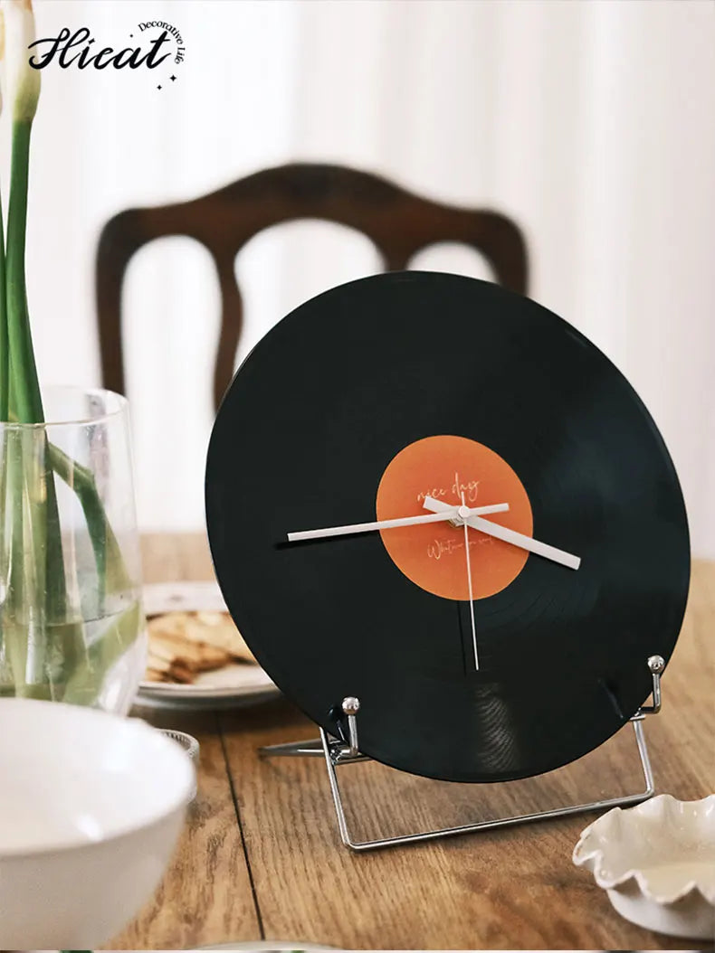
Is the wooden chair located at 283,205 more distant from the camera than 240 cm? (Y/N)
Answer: N
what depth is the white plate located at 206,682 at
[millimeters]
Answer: around 1215 mm
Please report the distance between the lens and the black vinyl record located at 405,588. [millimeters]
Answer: around 1034 mm
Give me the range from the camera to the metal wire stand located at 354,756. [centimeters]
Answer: around 100.9 cm
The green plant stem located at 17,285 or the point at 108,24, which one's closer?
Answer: the green plant stem located at 17,285
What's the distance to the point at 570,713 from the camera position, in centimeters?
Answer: around 105.3 cm
